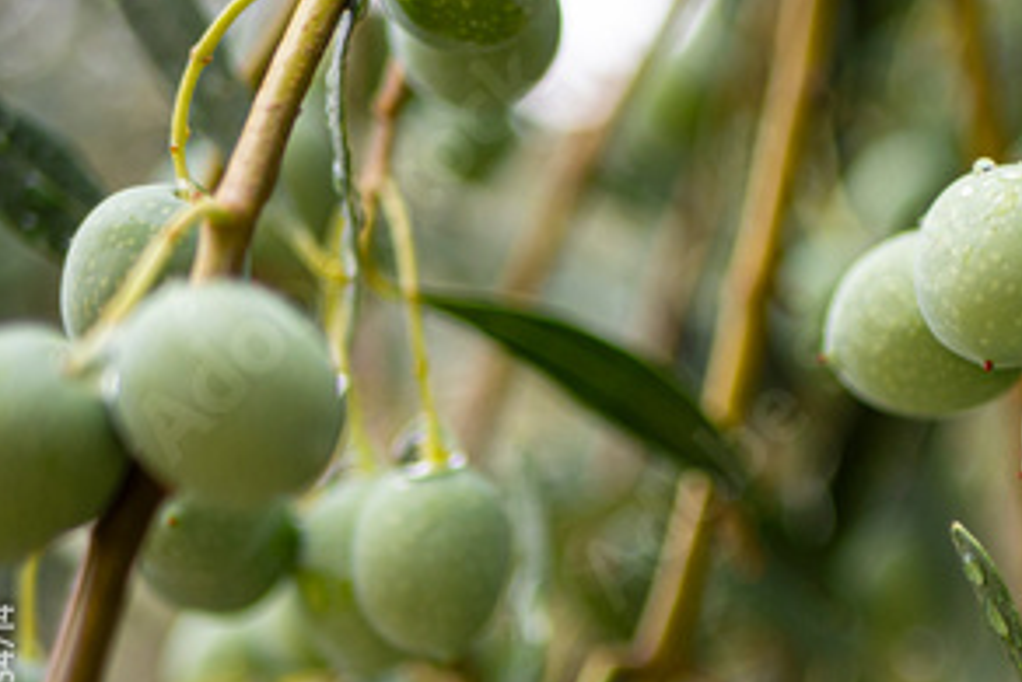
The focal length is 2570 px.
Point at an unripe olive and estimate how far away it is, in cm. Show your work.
Location: (225, 393)
Edge pixels: (127, 323), (323, 463)
Apparent size = sqrt((323 - 127)**2 + (463 - 323)**2) = 241 px
Real size ~ 2.0 cm
Distance = focal length * real size / apparent size = 2570 * 2.0 / 241 = 21.3 cm
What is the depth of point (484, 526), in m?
0.29
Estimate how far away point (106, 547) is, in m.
0.23
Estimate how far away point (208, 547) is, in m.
0.28
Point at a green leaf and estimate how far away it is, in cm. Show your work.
Location: (603, 379)
Edge pixels: (428, 292), (743, 470)
Apparent size = sqrt((743 - 428)**2 + (470 - 292)**2) = 362 px
Real size ~ 4.5 cm
Distance = focal length * real size / apparent size = 2570 * 4.5 / 362 = 31.9 cm
